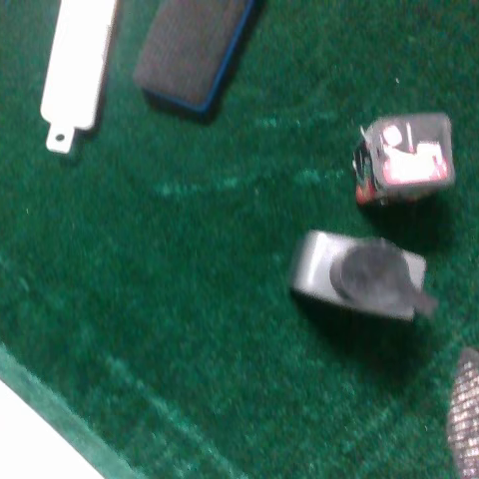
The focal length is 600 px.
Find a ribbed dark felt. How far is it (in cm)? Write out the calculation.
Position in the image: (191, 34)
Edge pixels: (150, 26), (225, 57)
Size in pixels = √((225 - 150)² + (57 - 26)²) = 81 px
Real size ≈ 5.4 cm
Depth = focal length × real size / size in pixels = 600 × 5.4 / 81 = 40.0 cm
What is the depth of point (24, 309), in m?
0.434
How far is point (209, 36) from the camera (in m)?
0.406
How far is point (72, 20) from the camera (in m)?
0.425
